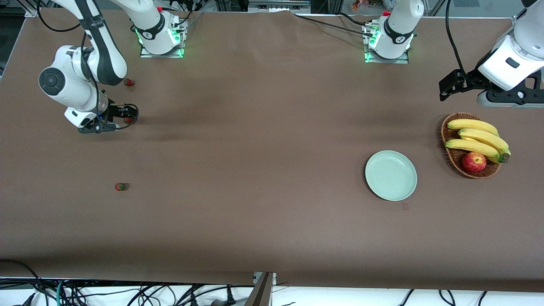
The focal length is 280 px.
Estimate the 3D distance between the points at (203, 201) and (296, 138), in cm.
44.0
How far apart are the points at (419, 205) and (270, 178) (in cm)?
57.0
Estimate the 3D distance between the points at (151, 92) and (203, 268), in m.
0.760
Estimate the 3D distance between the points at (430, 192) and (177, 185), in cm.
96.9
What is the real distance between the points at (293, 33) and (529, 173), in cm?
111.6
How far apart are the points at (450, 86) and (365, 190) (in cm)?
54.3
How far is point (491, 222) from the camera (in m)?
1.022
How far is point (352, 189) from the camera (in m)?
1.060
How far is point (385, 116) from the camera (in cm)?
115.9
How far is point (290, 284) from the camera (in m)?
0.948
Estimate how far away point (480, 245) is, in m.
0.995
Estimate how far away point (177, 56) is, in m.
1.254
